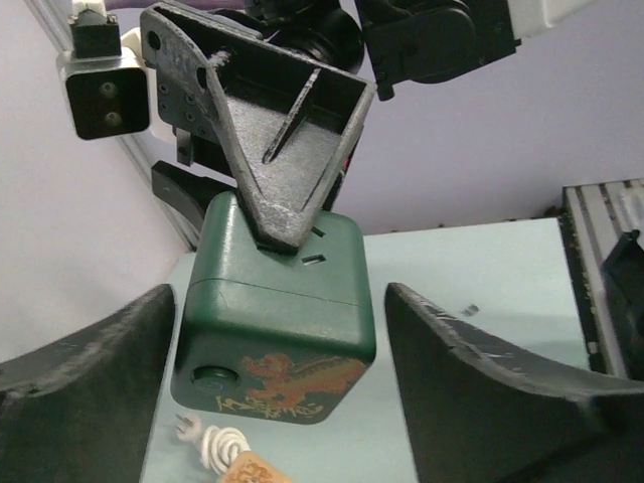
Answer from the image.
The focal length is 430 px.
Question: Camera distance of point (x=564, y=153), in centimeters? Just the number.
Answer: 66

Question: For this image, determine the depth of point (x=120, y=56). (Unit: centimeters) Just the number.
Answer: 22

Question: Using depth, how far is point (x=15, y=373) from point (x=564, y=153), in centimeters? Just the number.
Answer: 74

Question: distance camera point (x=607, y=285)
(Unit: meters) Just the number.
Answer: 0.55

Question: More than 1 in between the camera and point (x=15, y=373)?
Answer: Yes

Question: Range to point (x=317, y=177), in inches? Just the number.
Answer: 6

